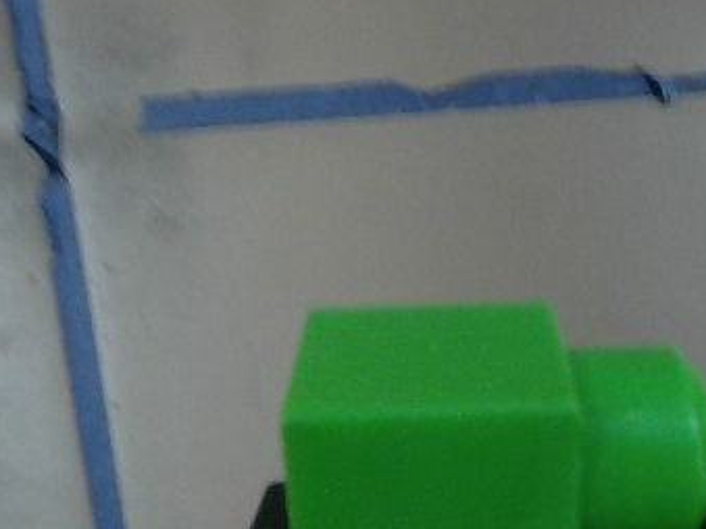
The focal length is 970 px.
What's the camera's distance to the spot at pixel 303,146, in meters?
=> About 0.278 m.
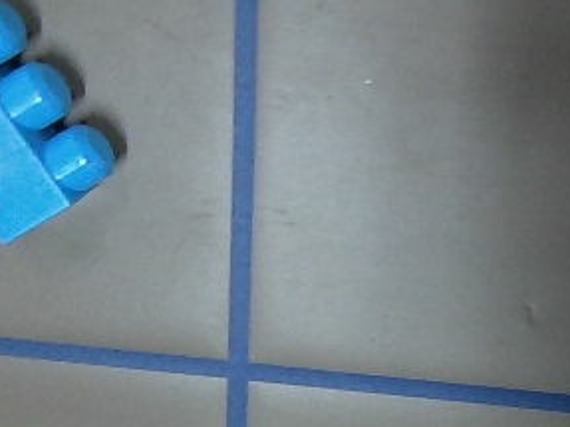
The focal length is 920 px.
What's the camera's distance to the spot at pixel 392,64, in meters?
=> About 0.404 m.
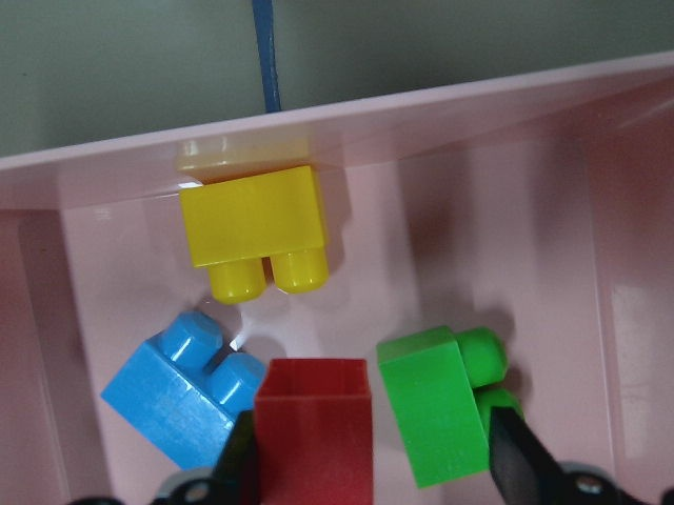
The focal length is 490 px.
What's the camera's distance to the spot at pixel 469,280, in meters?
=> About 0.252 m.
